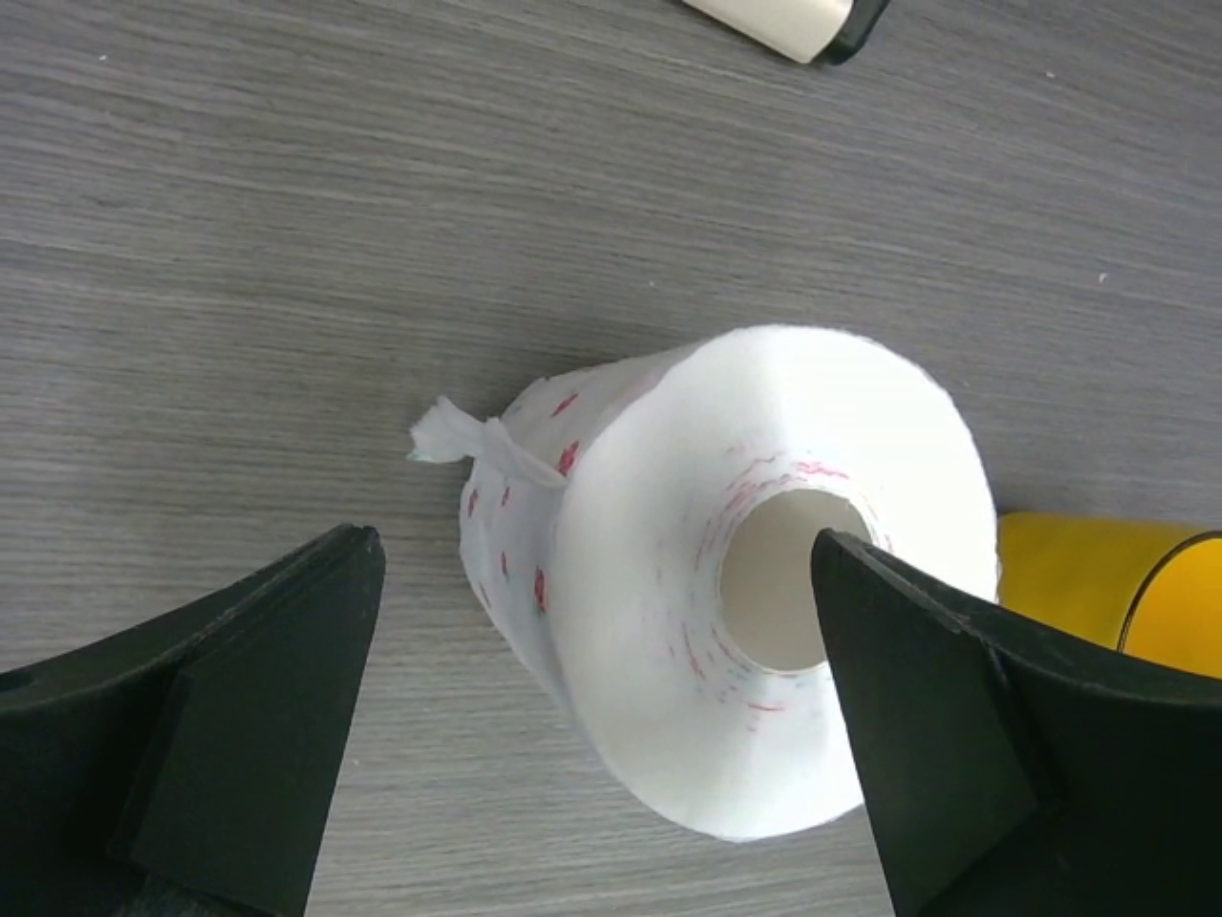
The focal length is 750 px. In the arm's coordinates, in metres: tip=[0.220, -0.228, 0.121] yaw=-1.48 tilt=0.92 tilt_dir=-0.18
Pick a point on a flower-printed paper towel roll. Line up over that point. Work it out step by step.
Flower-printed paper towel roll: pixel (652, 497)
Going straight down, the gripper lands at: (596, 554)
Gap right in the picture ≈ 0.008 m
Gap up in the picture ≈ 0.012 m
Picture right, in the arm's axes = (cos(yaw), sin(yaw)) = (cos(-1.48), sin(-1.48)) = (0.091, -0.996)
Picture up, in the arm's axes = (-sin(yaw), cos(yaw)) = (0.996, 0.091)
Move = gap right × picture right + gap up × picture up = 0.008 × (0.091, -0.996) + 0.012 × (0.996, 0.091) = (0.013, -0.007) m
New position = tip + move = (0.220, -0.228) + (0.013, -0.007) = (0.233, -0.235) m
Distance to move = √(0.013² + (-0.007)²) = 0.015 m
Lined up before moving (within 0.02 m)? 0.015 < 0.02, so yes
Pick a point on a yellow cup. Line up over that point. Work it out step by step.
Yellow cup: pixel (1131, 587)
Going straight down, the gripper lands at: (596, 554)
Gap right in the picture ≈ 0.185 m
Gap up in the picture ≈ -0.020 m
Picture right, in the arm's axes = (cos(yaw), sin(yaw)) = (cos(-1.48), sin(-1.48)) = (0.091, -0.996)
Picture up, in the arm's axes = (-sin(yaw), cos(yaw)) = (0.996, 0.091)
Move = gap right × picture right + gap up × picture up = 0.185 × (0.091, -0.996) + (-0.020) × (0.996, 0.091) = (-0.003, -0.186) m
New position = tip + move = (0.220, -0.228) + (-0.003, -0.186) = (0.217, -0.414) m
Distance to move = √((-0.003)² + (-0.186)²) = 0.186 m
Lined up before moving (within 0.02 m)? 0.186 ≥ 0.02, so no
